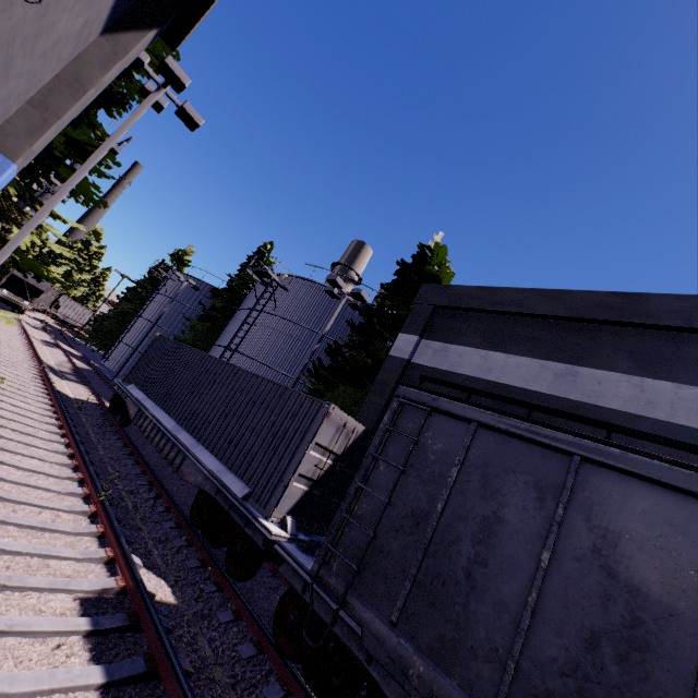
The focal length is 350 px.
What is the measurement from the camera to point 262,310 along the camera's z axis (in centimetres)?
2244

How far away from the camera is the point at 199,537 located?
791cm

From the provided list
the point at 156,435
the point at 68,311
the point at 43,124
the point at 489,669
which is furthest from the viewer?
the point at 68,311

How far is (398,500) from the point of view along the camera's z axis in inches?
210

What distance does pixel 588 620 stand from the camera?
358 cm

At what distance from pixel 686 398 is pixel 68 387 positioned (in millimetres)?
23302

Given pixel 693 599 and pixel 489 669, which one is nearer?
pixel 693 599

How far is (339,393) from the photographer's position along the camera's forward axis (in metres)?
16.2

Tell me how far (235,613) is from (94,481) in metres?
4.26

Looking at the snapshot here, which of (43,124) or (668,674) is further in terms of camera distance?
(43,124)

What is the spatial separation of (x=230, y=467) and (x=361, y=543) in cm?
439

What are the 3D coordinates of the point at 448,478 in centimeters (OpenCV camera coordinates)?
(144, 186, 504)

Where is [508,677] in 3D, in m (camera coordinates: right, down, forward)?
(1.67, 3.43, 3.64)

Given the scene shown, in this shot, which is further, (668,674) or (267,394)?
(267,394)

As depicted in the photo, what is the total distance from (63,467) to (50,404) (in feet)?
17.7

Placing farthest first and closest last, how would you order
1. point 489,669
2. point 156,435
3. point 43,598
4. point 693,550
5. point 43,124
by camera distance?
point 156,435
point 43,124
point 43,598
point 489,669
point 693,550

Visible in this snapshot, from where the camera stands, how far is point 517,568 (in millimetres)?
4109

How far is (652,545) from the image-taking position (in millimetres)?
3602

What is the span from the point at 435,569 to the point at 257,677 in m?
3.19

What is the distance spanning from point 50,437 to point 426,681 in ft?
34.2

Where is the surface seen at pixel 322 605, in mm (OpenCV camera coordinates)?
(-405, 3892, 5289)

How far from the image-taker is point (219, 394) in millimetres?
10531

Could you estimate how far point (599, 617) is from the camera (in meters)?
3.54
